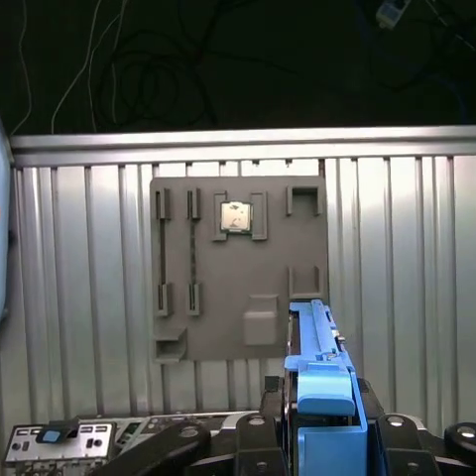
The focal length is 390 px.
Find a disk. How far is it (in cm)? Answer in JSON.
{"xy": [315, 332], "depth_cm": 18.9}
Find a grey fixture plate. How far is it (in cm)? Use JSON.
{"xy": [202, 288], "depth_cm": 46.6}
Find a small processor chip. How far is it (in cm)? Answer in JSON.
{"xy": [235, 217], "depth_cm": 45.3}
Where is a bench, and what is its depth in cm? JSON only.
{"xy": [475, 298], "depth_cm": 49.2}
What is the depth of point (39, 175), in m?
0.461
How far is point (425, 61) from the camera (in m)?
1.323
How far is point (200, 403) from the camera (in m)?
0.478
